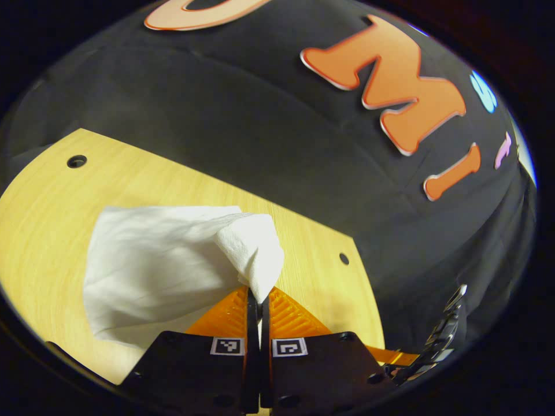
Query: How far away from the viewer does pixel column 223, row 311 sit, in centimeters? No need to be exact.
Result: roughly 10 cm
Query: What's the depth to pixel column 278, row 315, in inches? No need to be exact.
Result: roughly 4 in
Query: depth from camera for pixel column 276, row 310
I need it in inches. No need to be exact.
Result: roughly 4 in
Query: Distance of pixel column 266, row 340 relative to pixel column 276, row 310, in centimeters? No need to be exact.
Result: roughly 3 cm
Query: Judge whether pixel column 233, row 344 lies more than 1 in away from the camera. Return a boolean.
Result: true
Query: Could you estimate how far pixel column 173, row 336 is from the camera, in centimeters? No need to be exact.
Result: roughly 6 cm
